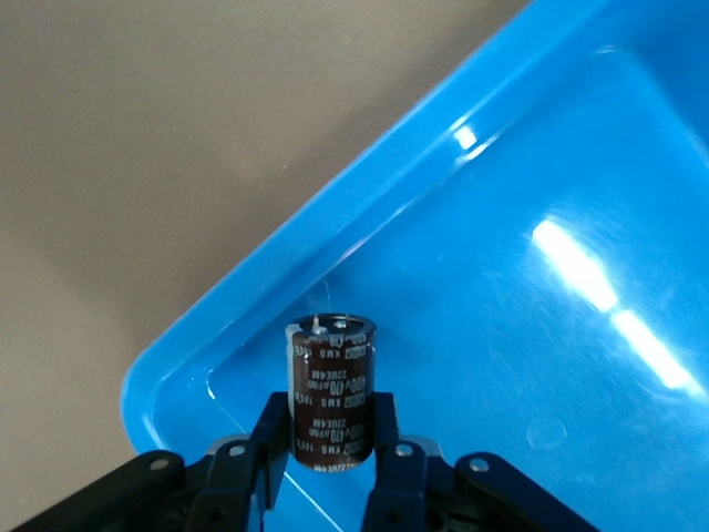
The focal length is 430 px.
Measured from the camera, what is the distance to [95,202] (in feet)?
0.59

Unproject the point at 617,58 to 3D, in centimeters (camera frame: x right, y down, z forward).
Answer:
(8.7, -7.1, 14.2)

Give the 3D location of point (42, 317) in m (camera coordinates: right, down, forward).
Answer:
(-0.147, 0.022, 0.198)

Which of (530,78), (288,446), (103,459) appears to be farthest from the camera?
(103,459)

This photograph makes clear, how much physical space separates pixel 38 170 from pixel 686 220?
257 millimetres

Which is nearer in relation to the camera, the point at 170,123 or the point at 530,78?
the point at 530,78

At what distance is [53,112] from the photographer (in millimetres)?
174

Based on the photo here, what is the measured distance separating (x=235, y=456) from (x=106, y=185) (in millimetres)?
129

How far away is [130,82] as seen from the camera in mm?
167

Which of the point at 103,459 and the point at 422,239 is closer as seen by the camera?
the point at 422,239

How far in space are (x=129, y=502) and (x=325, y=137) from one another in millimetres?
129

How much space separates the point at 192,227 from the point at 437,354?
114 millimetres

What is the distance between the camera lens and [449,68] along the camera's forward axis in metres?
0.15

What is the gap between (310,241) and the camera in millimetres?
138

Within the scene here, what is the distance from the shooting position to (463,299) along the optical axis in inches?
6.66

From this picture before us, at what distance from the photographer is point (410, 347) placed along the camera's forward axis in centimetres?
17.7

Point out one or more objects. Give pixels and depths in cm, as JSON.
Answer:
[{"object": "electrolytic capacitor", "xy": [330, 388], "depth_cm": 13.0}]

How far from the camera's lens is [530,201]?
0.514ft
